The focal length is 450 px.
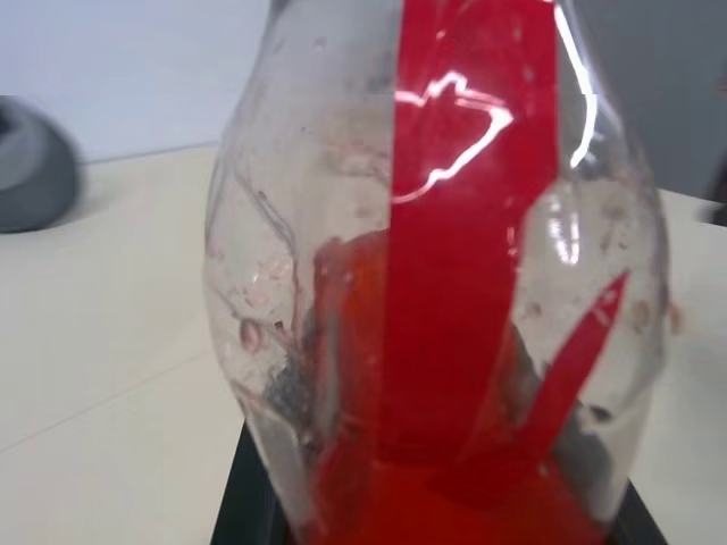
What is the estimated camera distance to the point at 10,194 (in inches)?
13.61

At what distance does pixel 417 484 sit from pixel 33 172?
41.4cm

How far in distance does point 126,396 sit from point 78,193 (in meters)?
0.25

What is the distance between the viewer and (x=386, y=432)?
0.251ft

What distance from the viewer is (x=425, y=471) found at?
60 millimetres

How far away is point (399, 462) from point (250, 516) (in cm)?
2.1

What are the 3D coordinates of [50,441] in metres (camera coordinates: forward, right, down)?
(0.212, -0.153, 0.081)

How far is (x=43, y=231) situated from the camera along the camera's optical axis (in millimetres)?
384

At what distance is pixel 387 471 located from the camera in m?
0.06

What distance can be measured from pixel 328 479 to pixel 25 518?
0.19m

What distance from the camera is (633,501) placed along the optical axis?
0.179 ft

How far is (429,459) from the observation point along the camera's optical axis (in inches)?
2.46

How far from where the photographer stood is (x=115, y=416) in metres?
0.23

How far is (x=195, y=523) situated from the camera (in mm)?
184

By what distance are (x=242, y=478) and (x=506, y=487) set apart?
34 mm

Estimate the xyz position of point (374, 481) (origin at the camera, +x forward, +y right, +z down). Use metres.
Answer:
(0.061, 0.001, 0.029)

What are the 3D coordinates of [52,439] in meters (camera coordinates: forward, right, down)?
(0.212, -0.152, 0.081)

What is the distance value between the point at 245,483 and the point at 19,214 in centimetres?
40.8
